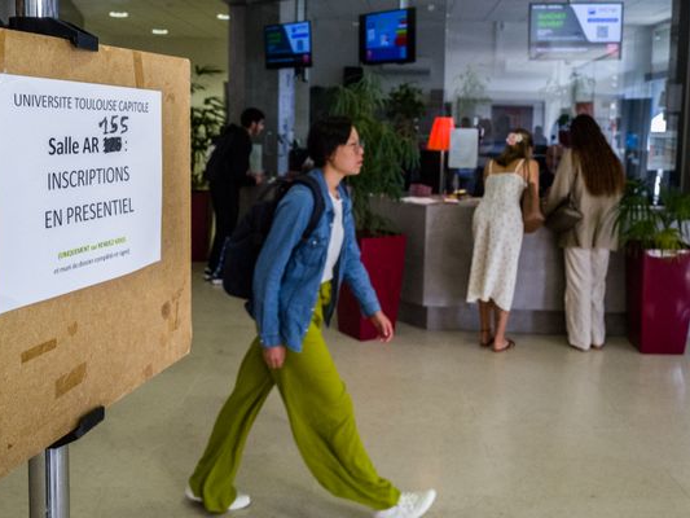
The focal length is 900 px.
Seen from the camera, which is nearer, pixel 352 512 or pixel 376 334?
pixel 352 512

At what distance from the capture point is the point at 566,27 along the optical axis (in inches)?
334

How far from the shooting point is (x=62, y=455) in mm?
1264

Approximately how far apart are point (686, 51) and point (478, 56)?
2345 mm

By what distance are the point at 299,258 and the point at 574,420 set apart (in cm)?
223

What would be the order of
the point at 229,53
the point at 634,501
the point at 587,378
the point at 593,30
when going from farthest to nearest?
the point at 229,53 → the point at 593,30 → the point at 587,378 → the point at 634,501

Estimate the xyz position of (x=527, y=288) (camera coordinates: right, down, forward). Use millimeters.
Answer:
(1340, 214, 6638)

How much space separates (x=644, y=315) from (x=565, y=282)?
2.30 feet

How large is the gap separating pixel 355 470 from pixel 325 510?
39 centimetres

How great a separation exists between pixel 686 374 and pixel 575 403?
1103 millimetres

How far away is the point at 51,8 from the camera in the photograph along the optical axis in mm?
1147

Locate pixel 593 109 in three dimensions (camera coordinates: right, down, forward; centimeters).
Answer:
(243, -146, 883)

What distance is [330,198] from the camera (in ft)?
10.2

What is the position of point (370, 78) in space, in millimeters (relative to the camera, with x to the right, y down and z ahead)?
(187, -1308, 6538)

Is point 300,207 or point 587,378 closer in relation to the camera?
point 300,207

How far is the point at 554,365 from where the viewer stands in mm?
5755

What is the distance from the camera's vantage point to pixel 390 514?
3241 millimetres

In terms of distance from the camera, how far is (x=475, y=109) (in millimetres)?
9134

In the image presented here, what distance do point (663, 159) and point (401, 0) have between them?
337 centimetres

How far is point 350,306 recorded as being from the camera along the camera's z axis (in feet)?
21.1

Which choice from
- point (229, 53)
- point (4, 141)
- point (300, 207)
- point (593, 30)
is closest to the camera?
point (4, 141)

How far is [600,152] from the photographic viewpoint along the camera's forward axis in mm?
6103

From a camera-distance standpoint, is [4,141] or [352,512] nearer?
[4,141]
